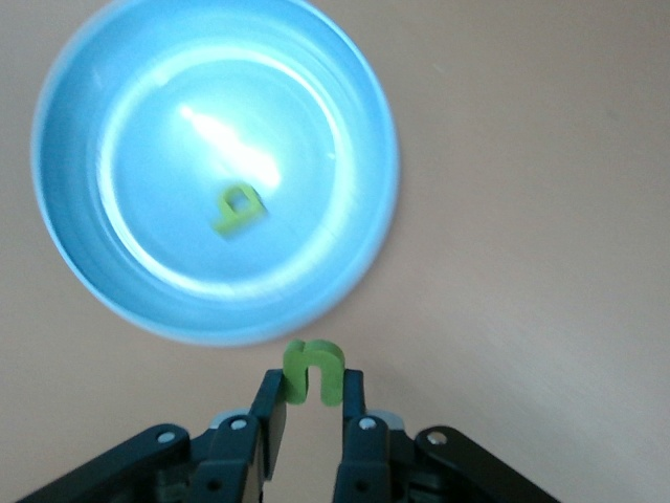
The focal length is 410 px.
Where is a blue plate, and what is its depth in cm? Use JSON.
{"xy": [215, 147], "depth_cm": 24.0}
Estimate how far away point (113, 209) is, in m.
0.238
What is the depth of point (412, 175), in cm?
24.5
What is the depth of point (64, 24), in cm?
24.2
